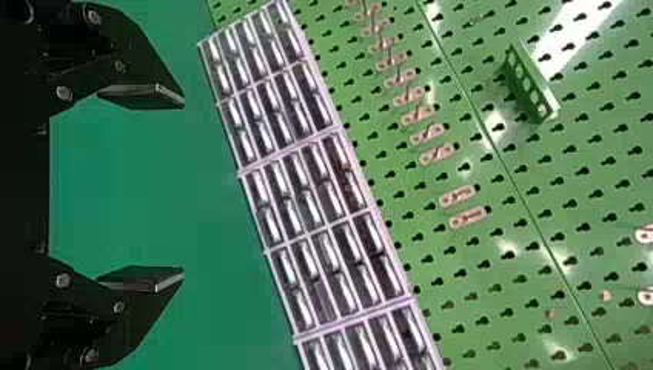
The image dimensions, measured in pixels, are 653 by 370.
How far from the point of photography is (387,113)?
0.768 meters

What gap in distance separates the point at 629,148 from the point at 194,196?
802mm

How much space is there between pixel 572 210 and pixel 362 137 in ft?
1.475

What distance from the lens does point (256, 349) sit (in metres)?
0.473

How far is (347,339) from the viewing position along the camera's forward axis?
0.563 meters

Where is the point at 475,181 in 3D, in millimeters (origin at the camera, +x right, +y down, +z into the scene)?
(311, -15, 701)

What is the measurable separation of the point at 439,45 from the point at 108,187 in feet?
2.364

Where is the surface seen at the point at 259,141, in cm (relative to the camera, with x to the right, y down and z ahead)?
(-13.7, -9.4, 66.7)

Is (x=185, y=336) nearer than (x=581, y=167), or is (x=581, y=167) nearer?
(x=185, y=336)

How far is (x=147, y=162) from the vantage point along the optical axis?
0.419 metres

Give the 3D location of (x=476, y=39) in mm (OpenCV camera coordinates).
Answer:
(335, -336, 744)

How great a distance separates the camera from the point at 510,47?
663 millimetres

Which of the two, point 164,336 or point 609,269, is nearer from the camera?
point 164,336

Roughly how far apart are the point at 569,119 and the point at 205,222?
724 millimetres

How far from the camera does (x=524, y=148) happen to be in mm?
687

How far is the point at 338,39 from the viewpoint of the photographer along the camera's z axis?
2.717ft

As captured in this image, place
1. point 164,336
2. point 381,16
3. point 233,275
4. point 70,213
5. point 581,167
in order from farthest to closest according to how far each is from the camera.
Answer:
point 381,16, point 581,167, point 233,275, point 164,336, point 70,213

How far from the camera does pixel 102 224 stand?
0.319 m

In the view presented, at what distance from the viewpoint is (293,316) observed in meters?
0.592

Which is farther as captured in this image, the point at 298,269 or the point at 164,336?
the point at 298,269

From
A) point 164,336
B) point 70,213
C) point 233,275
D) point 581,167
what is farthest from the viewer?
point 581,167

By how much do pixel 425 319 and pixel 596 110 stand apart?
54.9 cm

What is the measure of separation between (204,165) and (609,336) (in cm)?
78.8
